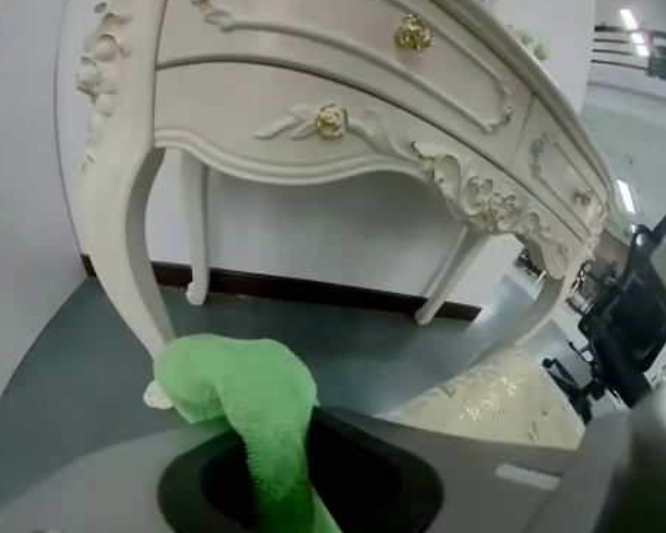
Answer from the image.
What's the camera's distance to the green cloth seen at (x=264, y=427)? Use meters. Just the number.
0.063
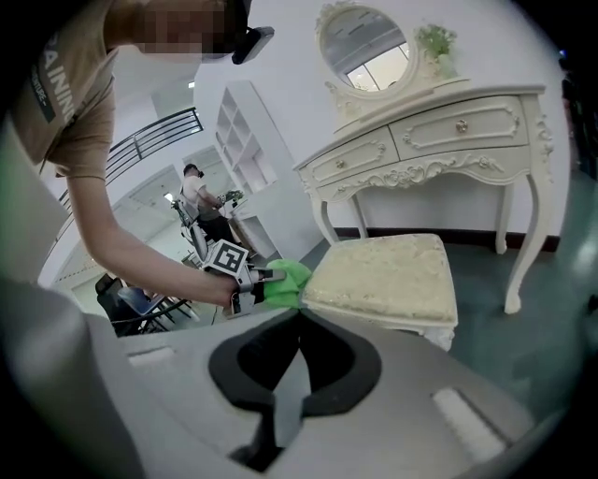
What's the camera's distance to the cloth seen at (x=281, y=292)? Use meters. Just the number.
0.358
